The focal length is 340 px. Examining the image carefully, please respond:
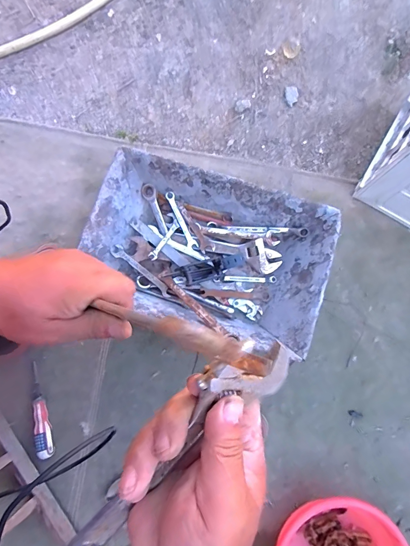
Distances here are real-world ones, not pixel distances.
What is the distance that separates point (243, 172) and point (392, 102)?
0.402 m

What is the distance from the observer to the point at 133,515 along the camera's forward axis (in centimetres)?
21.3

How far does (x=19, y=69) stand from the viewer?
33.99 inches

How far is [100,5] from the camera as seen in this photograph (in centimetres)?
87.9

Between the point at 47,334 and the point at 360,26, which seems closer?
the point at 47,334

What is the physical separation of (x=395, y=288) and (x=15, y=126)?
97.9 cm

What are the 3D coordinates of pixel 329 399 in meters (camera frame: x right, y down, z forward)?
(0.260, 0.265, 0.713)

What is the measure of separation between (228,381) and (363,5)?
1082 mm

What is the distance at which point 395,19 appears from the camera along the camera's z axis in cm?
88.6

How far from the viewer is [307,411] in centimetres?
70.8

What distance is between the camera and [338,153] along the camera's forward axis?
83.7 cm

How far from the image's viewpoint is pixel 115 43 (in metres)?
0.870

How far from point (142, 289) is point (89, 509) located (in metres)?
0.463

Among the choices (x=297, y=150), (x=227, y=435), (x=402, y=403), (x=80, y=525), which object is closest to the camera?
(x=227, y=435)

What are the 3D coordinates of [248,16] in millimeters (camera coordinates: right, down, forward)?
(111, -662, 886)

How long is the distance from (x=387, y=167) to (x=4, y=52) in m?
0.949

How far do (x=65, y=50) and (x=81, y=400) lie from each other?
2.840ft

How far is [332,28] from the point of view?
2.866 ft

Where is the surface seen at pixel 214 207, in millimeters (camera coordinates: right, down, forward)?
(21, -147, 764)

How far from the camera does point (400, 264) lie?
2.551 feet

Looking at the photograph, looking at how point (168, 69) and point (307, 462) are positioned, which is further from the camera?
point (168, 69)

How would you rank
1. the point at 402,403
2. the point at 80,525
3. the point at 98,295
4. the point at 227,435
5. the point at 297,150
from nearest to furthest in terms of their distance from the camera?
1. the point at 227,435
2. the point at 98,295
3. the point at 80,525
4. the point at 402,403
5. the point at 297,150

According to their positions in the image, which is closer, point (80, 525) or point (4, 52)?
point (80, 525)
